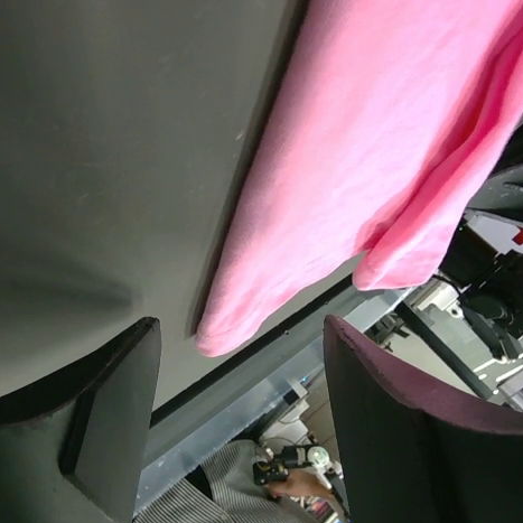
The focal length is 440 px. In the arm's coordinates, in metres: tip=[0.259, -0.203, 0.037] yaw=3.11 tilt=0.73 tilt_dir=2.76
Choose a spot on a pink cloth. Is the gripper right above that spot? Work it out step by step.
Pink cloth: pixel (404, 95)
Where the gripper would land: (193, 272)
Error right in the image ≈ 0.079 m
Error up in the image ≈ 0.044 m
Image right, in the arm's axes = (cos(yaw), sin(yaw)) = (cos(3.11), sin(3.11)) = (-1.000, 0.032)
Image up, in the arm's axes = (-sin(yaw), cos(yaw)) = (-0.032, -1.000)
Move = error right × image right + error up × image up = 0.079 × (-1.000, 0.032) + 0.044 × (-0.032, -1.000) = (-0.080, -0.041) m
New position = tip + move = (0.259, -0.203) + (-0.080, -0.041) = (0.179, -0.244) m
Length of the move = √((-0.080)² + (-0.041)²) = 0.090 m
Lined up (within 0.02 m)? 0.090 ≥ 0.02, so no
